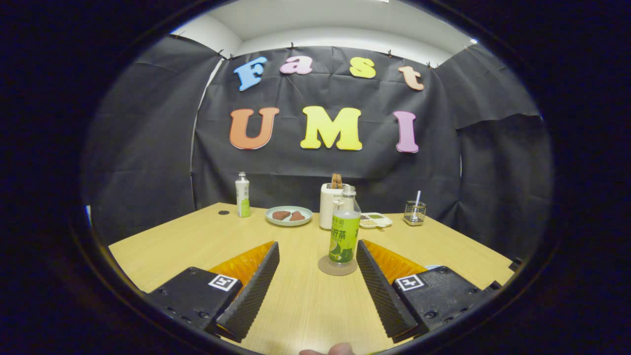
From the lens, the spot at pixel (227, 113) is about 767 mm away.
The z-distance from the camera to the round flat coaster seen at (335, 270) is 290 mm.
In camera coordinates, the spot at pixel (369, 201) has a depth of 826 mm.
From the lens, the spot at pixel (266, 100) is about 795 mm away.
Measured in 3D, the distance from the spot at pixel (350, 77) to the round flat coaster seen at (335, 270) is 1094 mm.
